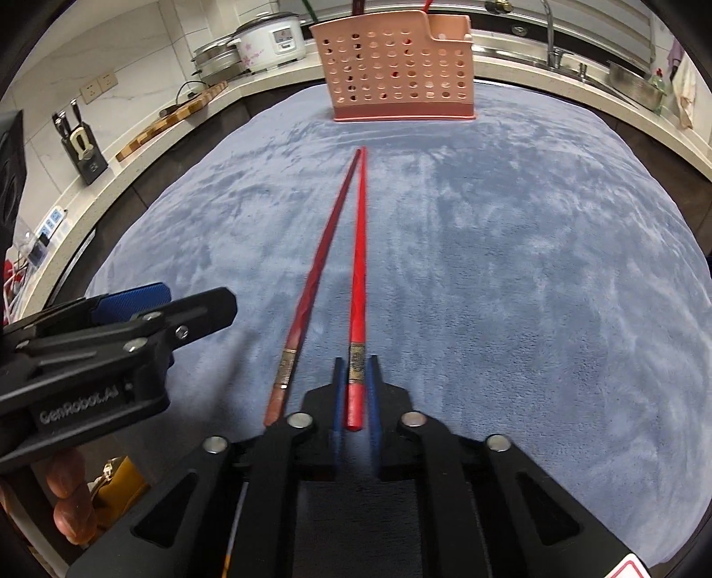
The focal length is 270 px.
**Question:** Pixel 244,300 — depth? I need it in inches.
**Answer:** About 6.3 in.

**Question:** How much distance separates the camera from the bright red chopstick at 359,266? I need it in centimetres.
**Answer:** About 15.5 cm.

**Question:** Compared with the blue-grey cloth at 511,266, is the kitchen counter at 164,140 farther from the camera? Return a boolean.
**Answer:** True

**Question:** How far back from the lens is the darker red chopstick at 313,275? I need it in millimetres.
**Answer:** About 156 mm.

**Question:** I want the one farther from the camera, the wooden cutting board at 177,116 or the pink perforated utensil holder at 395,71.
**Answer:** The wooden cutting board.

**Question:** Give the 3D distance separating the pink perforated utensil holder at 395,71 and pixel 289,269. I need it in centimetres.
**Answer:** About 26.2 cm.

